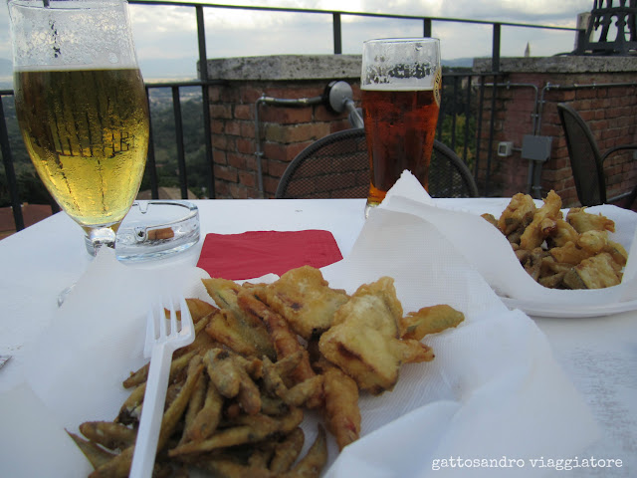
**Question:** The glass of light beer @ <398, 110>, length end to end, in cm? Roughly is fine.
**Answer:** 18 centimeters

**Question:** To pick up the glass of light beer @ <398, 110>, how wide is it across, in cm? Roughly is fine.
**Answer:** 7 centimeters

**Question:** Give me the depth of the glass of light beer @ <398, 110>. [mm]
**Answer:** 709 millimeters

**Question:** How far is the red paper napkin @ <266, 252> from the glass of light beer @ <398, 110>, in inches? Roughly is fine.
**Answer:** 8 inches

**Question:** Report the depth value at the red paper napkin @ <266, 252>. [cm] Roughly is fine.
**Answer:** 67 centimeters

